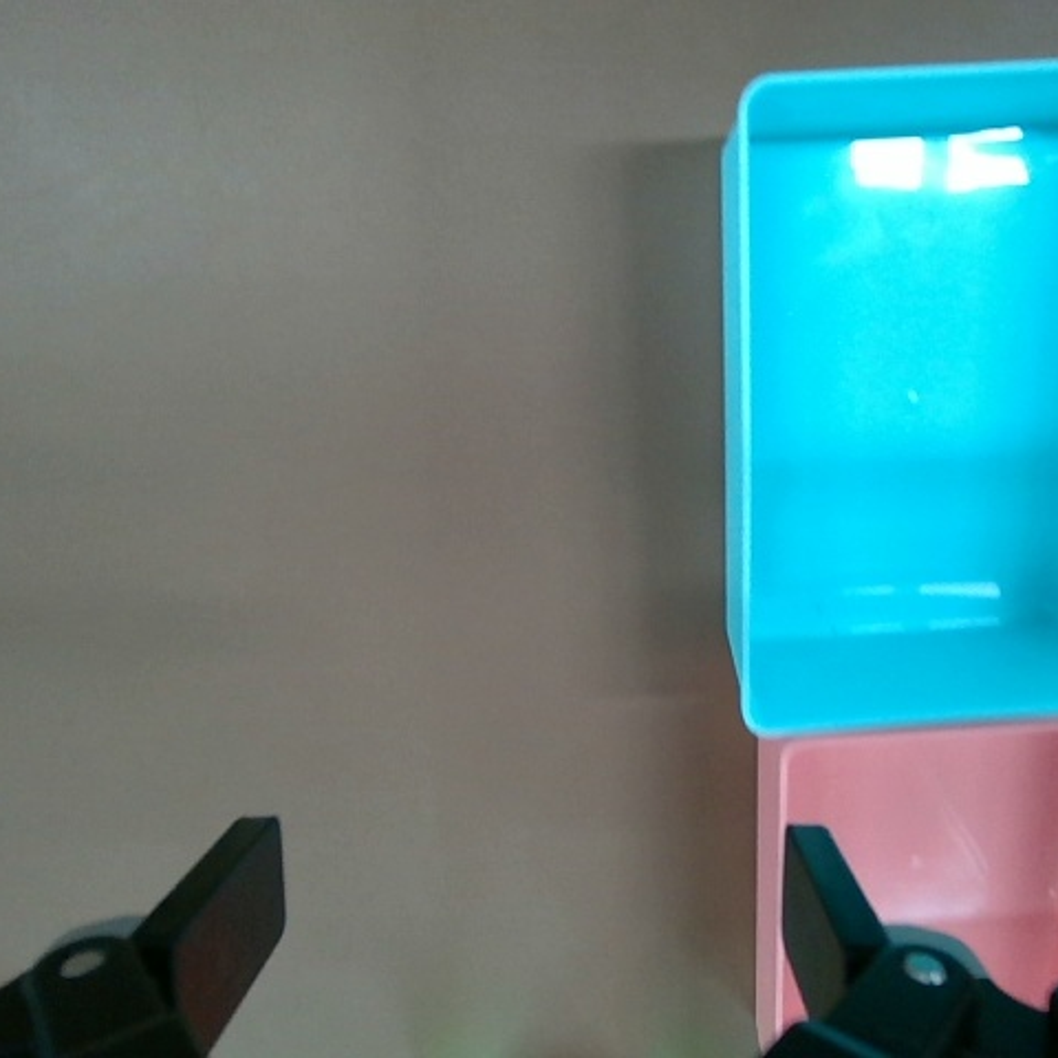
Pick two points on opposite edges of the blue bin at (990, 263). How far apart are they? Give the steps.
Physical span ≈ 32.4 cm
Edge pixels: (1003, 65), (1010, 717)
Span in pixels = √((1010 - 1003)² + (717 - 65)²) = 652 px
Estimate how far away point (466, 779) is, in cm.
56.7
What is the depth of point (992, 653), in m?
0.52
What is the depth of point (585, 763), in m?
0.57
